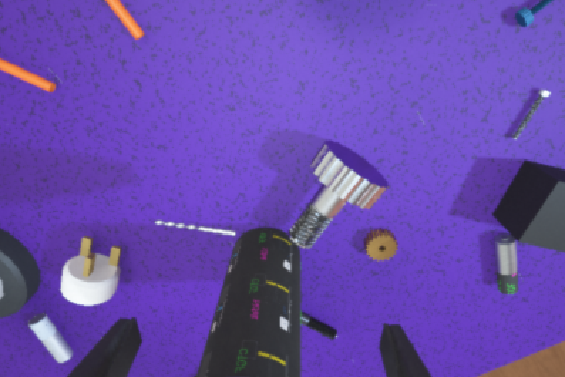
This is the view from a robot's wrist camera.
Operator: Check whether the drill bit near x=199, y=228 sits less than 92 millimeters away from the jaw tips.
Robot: No.
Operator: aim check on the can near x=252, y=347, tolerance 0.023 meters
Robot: No.
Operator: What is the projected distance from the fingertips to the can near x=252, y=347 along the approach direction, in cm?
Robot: Something like 2.3 centimeters.
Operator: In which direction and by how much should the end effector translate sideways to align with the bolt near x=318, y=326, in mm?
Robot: About 33 millimeters right.
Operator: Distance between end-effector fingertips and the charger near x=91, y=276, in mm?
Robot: 190 millimeters, roughly.
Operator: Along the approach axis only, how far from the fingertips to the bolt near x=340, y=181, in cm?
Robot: Approx. 9.3 centimeters.
